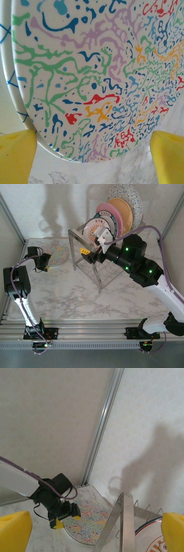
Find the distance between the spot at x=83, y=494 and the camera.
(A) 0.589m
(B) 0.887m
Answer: B
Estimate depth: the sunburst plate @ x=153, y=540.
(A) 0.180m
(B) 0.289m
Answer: B
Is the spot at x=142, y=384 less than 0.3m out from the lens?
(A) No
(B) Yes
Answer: A
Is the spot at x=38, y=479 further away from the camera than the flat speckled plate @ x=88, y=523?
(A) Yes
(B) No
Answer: B
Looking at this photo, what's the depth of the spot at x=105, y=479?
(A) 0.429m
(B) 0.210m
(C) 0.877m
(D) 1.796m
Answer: C
